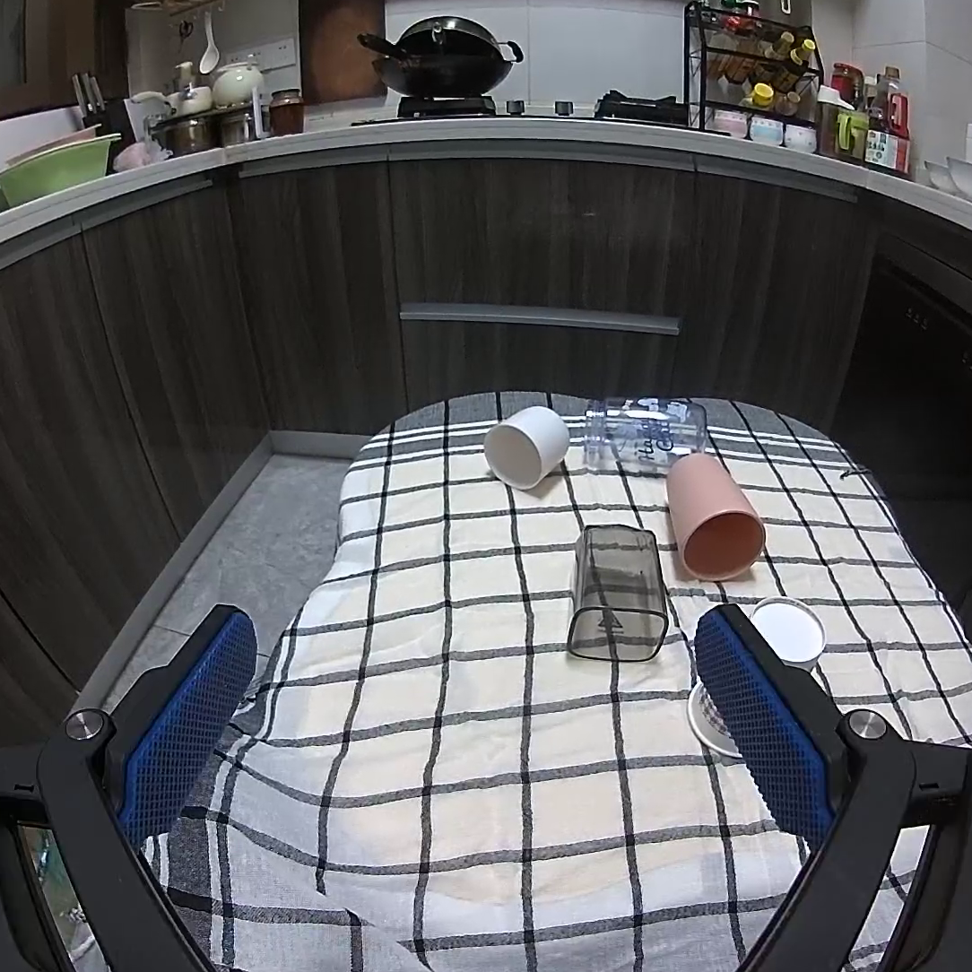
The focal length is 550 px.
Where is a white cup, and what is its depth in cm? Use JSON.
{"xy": [527, 446], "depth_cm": 51.2}
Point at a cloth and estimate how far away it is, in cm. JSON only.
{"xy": [482, 789], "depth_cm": 29.1}
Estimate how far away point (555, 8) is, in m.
1.17
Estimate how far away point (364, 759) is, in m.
0.31
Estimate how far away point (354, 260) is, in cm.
110.8
